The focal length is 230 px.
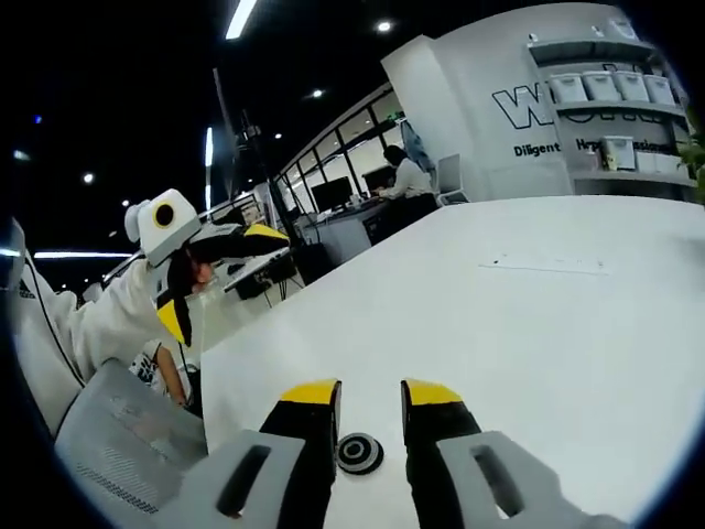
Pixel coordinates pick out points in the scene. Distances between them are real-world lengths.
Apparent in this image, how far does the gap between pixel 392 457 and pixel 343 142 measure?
4.810 metres

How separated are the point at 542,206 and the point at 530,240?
316 millimetres

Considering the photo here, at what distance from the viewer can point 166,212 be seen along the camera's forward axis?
174 millimetres

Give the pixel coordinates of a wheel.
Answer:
(358, 452)

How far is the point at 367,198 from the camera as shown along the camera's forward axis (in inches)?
114.27

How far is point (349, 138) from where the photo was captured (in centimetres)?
397.5

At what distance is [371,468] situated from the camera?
15.1cm

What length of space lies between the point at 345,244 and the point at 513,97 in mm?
2453

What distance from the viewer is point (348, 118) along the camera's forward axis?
368.1 cm

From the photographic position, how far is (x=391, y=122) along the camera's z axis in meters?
3.264

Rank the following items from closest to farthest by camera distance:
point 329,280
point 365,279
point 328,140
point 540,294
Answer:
point 540,294 < point 365,279 < point 329,280 < point 328,140

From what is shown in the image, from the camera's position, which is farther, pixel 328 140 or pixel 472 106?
pixel 328 140

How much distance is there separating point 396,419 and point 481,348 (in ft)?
0.430

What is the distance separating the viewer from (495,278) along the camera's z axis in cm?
36.6

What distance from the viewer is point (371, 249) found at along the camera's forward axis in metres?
0.808

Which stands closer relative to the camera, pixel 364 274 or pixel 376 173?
pixel 364 274

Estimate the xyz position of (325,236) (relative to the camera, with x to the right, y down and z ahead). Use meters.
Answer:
(-0.440, -0.403, 2.684)

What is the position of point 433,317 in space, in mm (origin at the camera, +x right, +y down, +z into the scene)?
(107, 72, 341)
